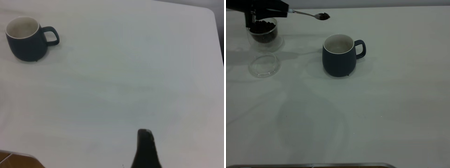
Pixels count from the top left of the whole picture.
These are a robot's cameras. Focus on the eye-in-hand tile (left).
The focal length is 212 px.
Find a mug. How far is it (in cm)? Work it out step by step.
Pixel: (26, 38)
Edge pixels: (11, 52), (41, 26)
Apparent span = √((41 − 11)² + (52 − 26)²) = 40 px
Actual span ≈ 10.0 cm
Distance = focal length × actual span ÷ apparent span = 212 × 10.0 ÷ 40 = 53.0 cm
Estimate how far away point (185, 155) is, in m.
0.45
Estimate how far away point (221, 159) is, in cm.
45.1
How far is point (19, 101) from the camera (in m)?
0.50
